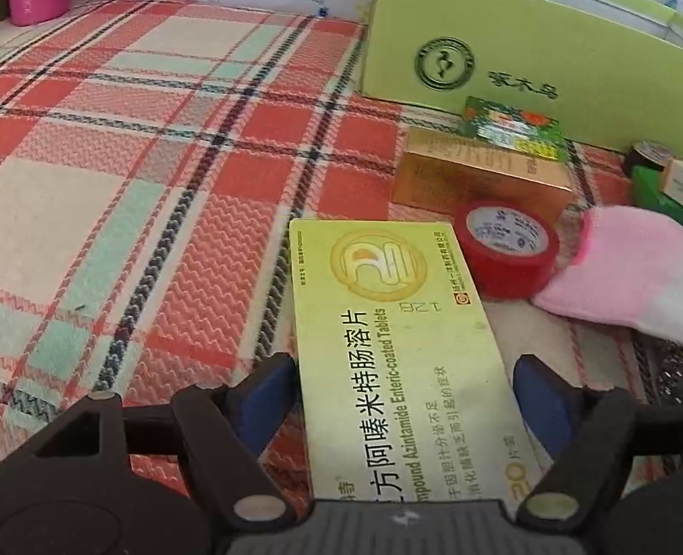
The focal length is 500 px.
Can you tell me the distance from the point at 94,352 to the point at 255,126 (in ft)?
0.494

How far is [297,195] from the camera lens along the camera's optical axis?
0.739 feet

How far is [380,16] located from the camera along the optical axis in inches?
9.76

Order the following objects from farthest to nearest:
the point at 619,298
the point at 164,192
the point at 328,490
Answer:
the point at 164,192 > the point at 619,298 > the point at 328,490

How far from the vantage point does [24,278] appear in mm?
172

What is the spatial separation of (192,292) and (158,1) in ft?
1.134

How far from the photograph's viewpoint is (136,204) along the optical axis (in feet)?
0.685

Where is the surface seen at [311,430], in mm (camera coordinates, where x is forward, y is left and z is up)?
(127, 9, -41)

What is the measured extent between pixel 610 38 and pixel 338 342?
0.237 meters

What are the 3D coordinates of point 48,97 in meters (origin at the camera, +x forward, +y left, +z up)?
(0.257, 0.188, 0.107)

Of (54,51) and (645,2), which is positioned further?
(645,2)

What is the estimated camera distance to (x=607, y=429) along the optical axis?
7.7 centimetres

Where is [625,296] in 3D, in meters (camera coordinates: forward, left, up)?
(0.166, -0.107, -0.009)

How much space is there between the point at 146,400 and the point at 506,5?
0.256 m

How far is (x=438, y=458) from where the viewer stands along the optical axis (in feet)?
0.403

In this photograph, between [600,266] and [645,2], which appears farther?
[645,2]

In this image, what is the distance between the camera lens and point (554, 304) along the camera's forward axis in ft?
0.605

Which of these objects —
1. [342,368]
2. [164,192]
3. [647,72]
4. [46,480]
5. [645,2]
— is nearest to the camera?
[46,480]

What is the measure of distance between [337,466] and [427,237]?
9.2 centimetres

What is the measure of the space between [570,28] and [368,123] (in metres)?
0.131

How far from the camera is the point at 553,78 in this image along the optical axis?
10.27 inches

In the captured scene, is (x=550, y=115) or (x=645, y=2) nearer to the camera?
(x=550, y=115)

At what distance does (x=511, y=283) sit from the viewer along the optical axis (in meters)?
0.187
